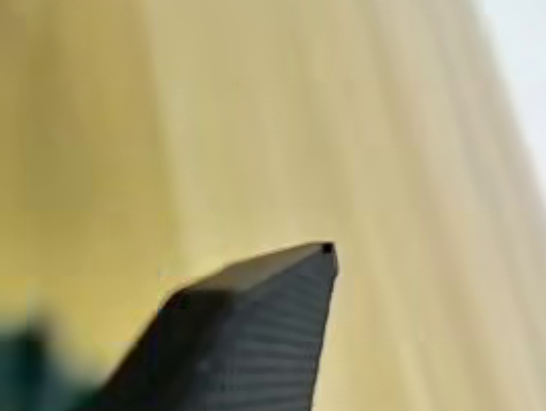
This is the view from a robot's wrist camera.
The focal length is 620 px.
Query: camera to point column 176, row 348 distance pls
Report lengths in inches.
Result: 2.7 inches
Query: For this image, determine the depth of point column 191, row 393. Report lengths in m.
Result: 0.065 metres
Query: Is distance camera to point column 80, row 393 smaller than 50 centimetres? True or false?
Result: True
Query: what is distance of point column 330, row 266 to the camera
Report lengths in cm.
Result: 10.2 centimetres
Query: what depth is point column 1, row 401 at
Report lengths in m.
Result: 0.204 metres
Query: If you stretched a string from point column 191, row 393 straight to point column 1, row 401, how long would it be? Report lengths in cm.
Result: 15.9 centimetres
